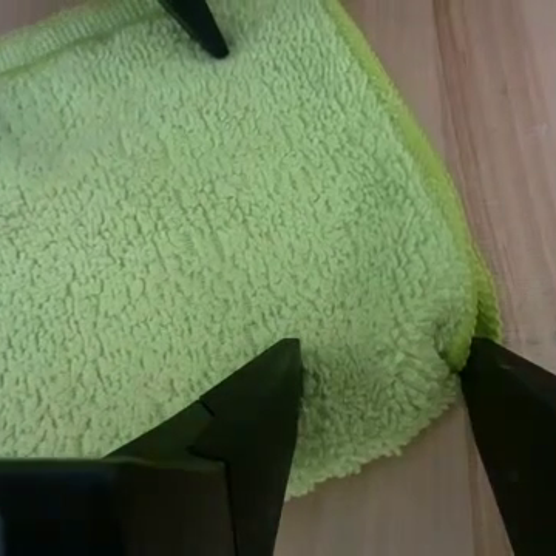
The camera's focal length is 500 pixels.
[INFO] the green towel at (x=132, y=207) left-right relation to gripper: left
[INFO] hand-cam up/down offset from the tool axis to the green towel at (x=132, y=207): 0.029 metres up
